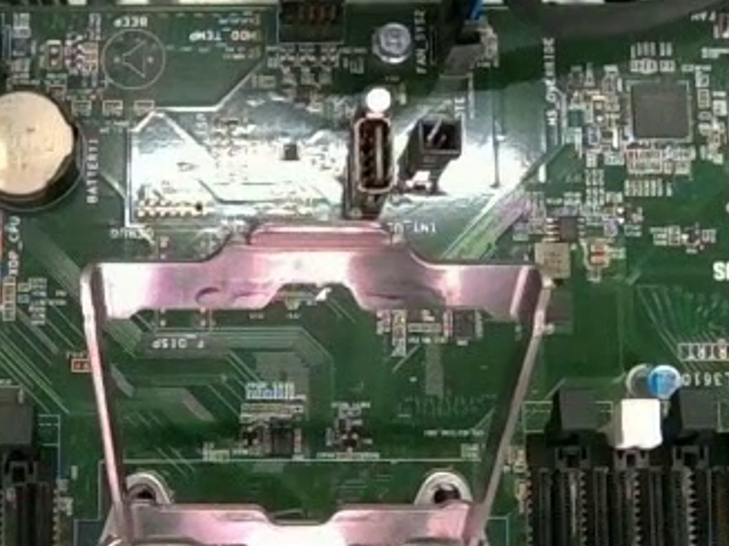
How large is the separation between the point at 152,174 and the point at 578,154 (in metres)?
0.08

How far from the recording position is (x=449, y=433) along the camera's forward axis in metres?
0.17

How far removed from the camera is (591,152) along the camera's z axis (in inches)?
7.16

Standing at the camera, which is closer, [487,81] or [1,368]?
[1,368]

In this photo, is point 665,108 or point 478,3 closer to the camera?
point 478,3

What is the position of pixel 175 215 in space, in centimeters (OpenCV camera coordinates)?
(-3.6, -1.1, 16.8)

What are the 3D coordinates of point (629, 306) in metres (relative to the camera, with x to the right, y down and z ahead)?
(0.050, 0.007, 0.176)

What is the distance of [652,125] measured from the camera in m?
0.18

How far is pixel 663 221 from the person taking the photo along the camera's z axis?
181mm

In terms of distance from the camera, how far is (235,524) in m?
0.15

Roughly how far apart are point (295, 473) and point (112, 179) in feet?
0.22

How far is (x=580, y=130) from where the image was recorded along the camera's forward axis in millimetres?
183

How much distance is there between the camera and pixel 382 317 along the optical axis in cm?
16.9

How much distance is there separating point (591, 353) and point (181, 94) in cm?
9.3

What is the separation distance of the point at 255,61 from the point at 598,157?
69 mm

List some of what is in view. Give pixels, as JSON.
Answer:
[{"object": "cpu cover", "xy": [315, 268]}]

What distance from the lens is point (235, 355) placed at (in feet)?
0.54
